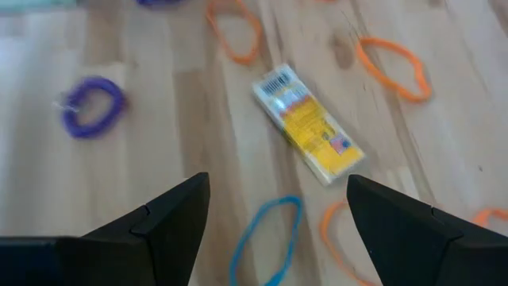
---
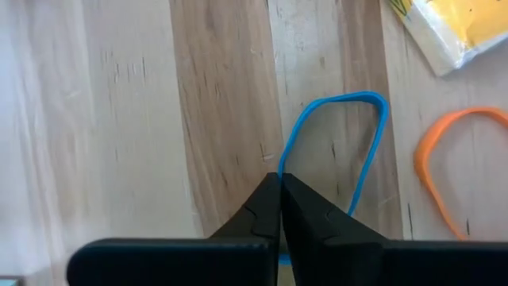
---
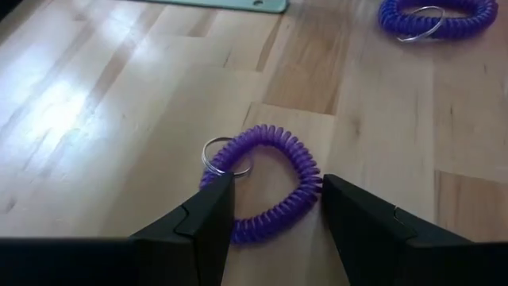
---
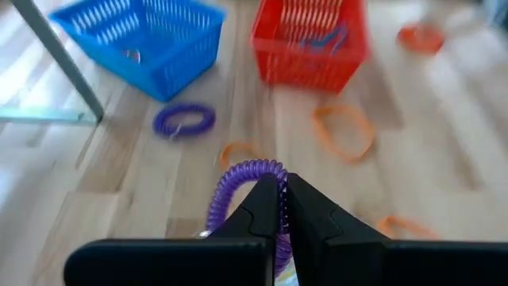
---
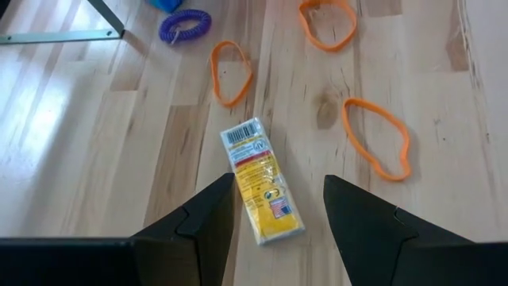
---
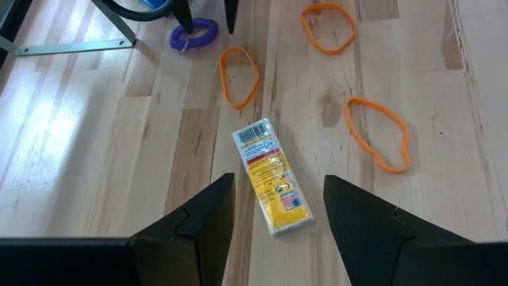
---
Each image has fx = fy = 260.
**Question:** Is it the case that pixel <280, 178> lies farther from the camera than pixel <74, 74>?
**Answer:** No

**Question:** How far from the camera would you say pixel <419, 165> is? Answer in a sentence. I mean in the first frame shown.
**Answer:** The camera depth at pixel <419, 165> is 20.2 centimeters.

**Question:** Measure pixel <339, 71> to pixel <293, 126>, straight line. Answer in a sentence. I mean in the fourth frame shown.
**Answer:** distance from pixel <339, 71> to pixel <293, 126> is roughly 7.1 centimeters

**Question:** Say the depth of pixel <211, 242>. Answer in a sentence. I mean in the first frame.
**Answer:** Pixel <211, 242> lies at roughly 18.6 centimeters from the camera.

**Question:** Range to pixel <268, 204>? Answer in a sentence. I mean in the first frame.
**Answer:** In camera coordinates, pixel <268, 204> has a depth of 19.4 centimeters.

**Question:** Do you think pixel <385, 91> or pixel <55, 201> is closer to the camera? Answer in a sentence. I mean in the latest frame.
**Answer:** Of pixel <385, 91> and pixel <55, 201>, nearest the camera position is pixel <385, 91>.

